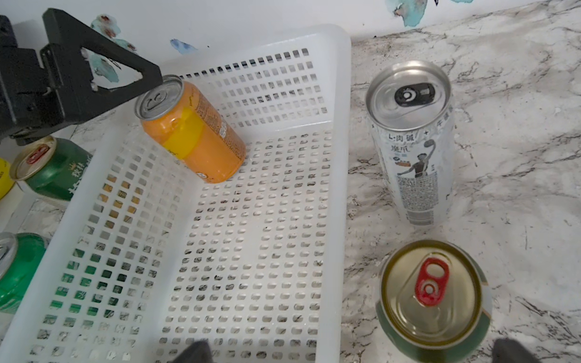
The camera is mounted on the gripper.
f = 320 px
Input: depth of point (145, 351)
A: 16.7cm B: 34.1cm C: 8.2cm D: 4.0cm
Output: B
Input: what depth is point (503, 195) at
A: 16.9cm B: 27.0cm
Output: B
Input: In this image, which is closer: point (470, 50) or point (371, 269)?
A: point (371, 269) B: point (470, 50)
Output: A
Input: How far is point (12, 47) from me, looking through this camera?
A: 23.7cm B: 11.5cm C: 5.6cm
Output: A
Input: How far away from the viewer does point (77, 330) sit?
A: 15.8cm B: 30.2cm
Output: B
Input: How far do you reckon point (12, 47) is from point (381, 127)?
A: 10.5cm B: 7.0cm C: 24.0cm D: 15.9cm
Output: C
